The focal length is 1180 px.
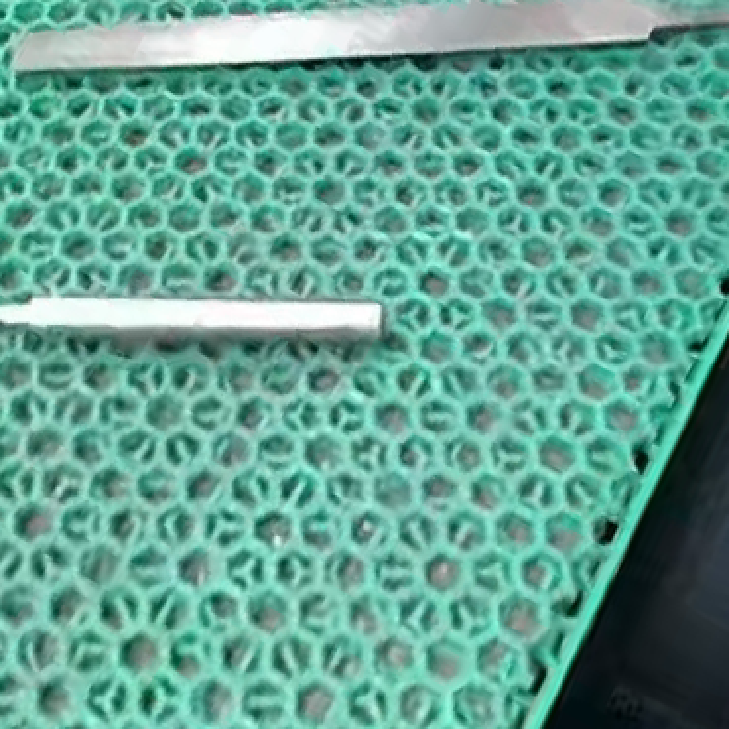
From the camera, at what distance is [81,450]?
12.16 inches

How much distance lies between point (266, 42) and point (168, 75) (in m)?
0.03

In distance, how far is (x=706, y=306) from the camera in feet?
1.07

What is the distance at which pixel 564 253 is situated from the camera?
1.101 feet

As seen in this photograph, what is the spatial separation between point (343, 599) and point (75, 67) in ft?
0.62

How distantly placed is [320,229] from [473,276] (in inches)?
1.84

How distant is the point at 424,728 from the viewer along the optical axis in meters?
0.28

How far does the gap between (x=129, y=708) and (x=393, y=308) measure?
12.3 centimetres

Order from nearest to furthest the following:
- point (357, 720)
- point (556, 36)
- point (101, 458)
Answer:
point (357, 720) → point (101, 458) → point (556, 36)

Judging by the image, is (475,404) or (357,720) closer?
(357,720)

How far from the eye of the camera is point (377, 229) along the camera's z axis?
0.34 meters

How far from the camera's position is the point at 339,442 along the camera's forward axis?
1.013 feet

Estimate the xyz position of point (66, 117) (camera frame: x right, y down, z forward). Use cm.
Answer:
(-9.3, -7.7, 35.8)

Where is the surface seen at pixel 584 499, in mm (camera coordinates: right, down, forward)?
(55, 33, 302)

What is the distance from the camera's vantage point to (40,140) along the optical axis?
35.4cm

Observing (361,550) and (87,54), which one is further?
(87,54)

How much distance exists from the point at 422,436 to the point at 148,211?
10.6 centimetres

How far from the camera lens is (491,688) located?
0.28 meters

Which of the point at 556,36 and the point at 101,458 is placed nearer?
the point at 101,458

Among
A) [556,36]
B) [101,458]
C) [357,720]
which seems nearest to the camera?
[357,720]

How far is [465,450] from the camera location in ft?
1.01

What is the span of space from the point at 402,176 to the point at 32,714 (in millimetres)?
176

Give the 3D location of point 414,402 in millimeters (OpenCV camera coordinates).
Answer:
(13, 10, 315)
